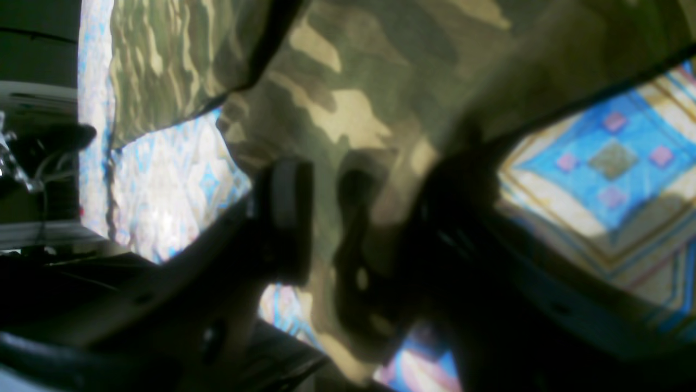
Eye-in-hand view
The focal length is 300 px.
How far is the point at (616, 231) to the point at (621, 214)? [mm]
4 mm.
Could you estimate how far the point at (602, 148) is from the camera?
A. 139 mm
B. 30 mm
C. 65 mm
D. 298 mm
C
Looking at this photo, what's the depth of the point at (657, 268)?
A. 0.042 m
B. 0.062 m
B
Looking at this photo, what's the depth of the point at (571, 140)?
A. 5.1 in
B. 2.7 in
B
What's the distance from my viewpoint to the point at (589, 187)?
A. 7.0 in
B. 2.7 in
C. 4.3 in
B
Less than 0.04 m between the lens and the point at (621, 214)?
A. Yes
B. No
B
